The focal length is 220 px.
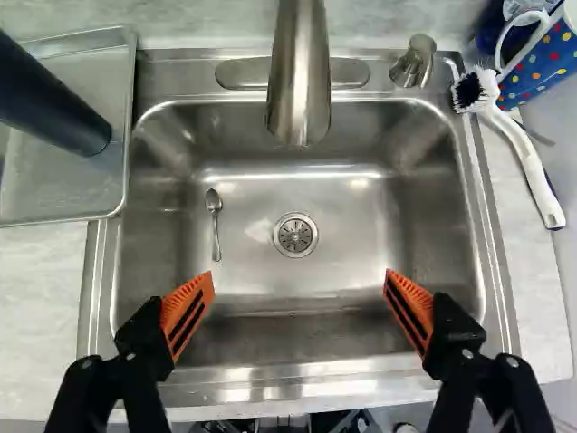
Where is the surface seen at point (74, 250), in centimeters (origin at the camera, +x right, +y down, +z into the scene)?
(-31.2, 5.0, 32.1)

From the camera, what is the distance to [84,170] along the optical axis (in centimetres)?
34.2

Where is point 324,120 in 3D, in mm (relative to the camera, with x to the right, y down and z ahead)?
(27, -72, 165)

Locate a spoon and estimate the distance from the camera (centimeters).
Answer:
[215,223], 53.9 centimeters

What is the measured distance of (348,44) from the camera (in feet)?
1.299

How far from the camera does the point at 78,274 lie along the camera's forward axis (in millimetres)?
314

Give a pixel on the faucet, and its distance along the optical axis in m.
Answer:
(300, 75), 0.150 m

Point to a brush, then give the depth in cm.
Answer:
(519, 149), 34.0 cm

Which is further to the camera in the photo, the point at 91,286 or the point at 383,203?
the point at 383,203

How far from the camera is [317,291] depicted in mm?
516

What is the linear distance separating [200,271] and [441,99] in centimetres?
60.1

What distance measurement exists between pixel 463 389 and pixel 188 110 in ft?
1.526

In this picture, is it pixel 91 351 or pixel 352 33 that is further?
pixel 352 33

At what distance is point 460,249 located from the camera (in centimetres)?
34.5

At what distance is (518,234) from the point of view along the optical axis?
12.83 inches

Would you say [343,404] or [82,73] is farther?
[82,73]

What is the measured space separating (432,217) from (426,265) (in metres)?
0.098

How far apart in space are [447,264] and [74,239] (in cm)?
60.2

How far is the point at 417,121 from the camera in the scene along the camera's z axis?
1.297 ft

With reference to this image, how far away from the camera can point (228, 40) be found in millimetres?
391

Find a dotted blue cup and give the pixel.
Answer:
[542, 60]
